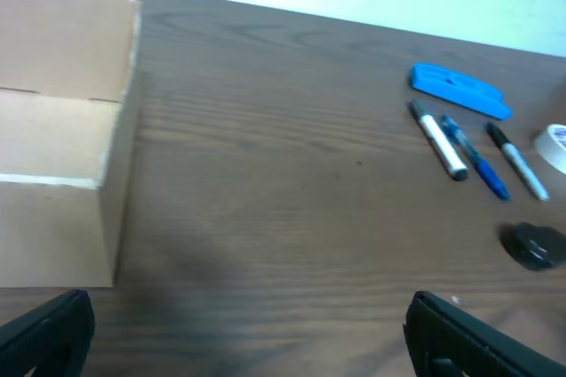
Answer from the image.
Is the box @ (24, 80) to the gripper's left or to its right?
Left
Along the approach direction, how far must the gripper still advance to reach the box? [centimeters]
24cm
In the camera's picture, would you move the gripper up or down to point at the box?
Up
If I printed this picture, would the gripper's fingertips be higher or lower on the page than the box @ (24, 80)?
Lower
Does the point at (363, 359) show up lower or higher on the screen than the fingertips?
Lower
